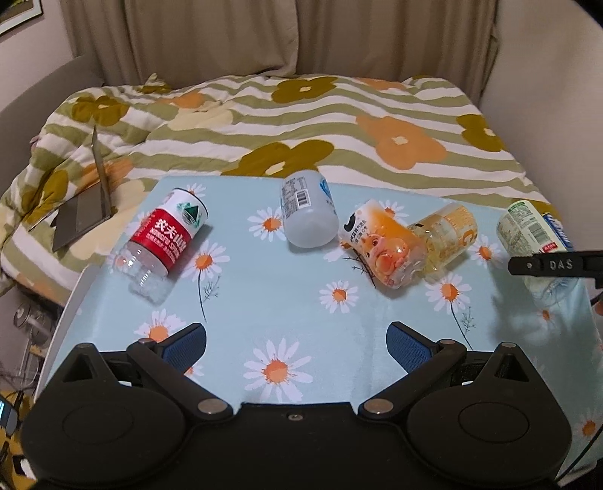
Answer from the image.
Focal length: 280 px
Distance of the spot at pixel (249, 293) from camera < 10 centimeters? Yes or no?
No.

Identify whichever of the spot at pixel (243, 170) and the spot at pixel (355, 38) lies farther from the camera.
spot at pixel (355, 38)

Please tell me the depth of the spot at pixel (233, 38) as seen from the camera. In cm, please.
100.9

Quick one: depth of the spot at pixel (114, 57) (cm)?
100.9

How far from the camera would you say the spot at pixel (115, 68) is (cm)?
107.4

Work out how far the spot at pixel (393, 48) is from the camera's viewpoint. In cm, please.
104.8

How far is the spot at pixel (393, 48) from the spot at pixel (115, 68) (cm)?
152.9

